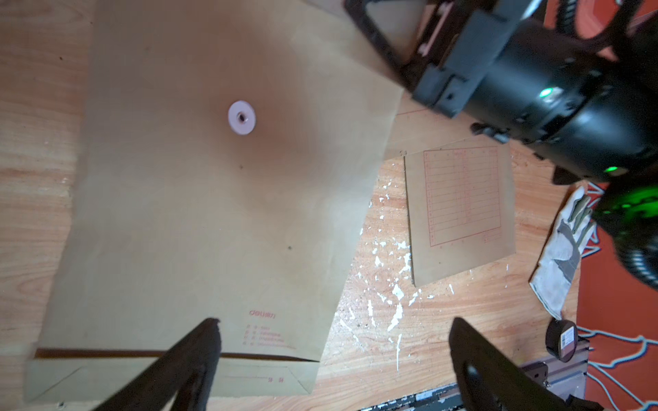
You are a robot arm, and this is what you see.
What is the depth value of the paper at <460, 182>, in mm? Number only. 369
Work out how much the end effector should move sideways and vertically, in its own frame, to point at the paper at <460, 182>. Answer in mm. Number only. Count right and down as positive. [204, 56]
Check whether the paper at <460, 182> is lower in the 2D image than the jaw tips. no
